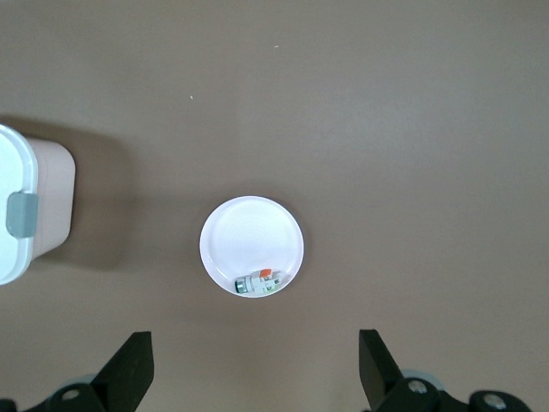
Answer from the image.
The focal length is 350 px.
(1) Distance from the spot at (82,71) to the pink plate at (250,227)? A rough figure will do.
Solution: 40 cm
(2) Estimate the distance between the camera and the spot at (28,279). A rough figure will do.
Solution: 68 cm
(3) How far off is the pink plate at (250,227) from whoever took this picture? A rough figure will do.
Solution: 63 cm
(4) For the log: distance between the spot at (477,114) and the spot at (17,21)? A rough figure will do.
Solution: 80 cm
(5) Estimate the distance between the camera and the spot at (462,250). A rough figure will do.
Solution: 61 cm
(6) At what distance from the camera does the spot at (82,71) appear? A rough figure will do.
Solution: 62 cm
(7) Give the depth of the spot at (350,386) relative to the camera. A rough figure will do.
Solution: 66 cm
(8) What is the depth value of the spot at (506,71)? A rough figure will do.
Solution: 56 cm
